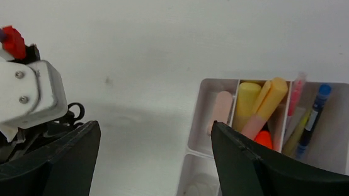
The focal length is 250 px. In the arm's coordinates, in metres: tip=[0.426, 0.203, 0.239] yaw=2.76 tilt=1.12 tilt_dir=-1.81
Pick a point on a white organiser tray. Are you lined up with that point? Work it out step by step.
White organiser tray: pixel (197, 126)
Where the gripper would land if lowered straight down: (201, 142)
Offset right in the image ≈ -0.001 m
Offset up in the image ≈ 0.020 m
Image right, in the arm's axes = (cos(yaw), sin(yaw)) = (cos(2.76), sin(2.76)) = (-0.928, 0.372)
Image up, in the arm's axes = (-sin(yaw), cos(yaw)) = (-0.372, -0.928)
Move = offset right × image right + offset up × image up = -0.001 × (-0.928, 0.372) + 0.020 × (-0.372, -0.928) = (-0.007, -0.019) m
Target = tip + move = (0.426, 0.203) + (-0.007, -0.019) = (0.419, 0.184) m
Distance to move = √((-0.007)² + (-0.019)²) = 0.02025 m
Lined up (within 0.02 m)? 0.02025 ≥ 0.02, so no
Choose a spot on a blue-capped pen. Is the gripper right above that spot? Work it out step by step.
Blue-capped pen: pixel (317, 107)
Where the gripper would land if lowered straight down: (201, 142)
Offset right in the image ≈ 0.126 m
Offset up in the image ≈ 0.028 m
Image right, in the arm's axes = (cos(yaw), sin(yaw)) = (cos(2.76), sin(2.76)) = (-0.928, 0.372)
Image up, in the arm's axes = (-sin(yaw), cos(yaw)) = (-0.372, -0.928)
Move = offset right × image right + offset up × image up = 0.126 × (-0.928, 0.372) + 0.028 × (-0.372, -0.928) = (-0.127, 0.021) m
Target = tip + move = (0.426, 0.203) + (-0.127, 0.021) = (0.299, 0.224) m
Distance to move = √((-0.127)² + 0.021²) = 0.129 m
Lined up (within 0.02 m)? 0.129 ≥ 0.02, so no
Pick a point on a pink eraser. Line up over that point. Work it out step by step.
Pink eraser: pixel (222, 109)
Where the gripper would land if lowered straight down: (201, 142)
Offset right in the image ≈ 0.033 m
Offset up in the image ≈ 0.041 m
Image right, in the arm's axes = (cos(yaw), sin(yaw)) = (cos(2.76), sin(2.76)) = (-0.928, 0.372)
Image up, in the arm's axes = (-sin(yaw), cos(yaw)) = (-0.372, -0.928)
Move = offset right × image right + offset up × image up = 0.033 × (-0.928, 0.372) + 0.041 × (-0.372, -0.928) = (-0.046, -0.026) m
Target = tip + move = (0.426, 0.203) + (-0.046, -0.026) = (0.380, 0.177) m
Distance to move = √((-0.046)² + (-0.026)²) = 0.053 m
Lined up already (within 0.02 m)? 0.053 ≥ 0.02, so no
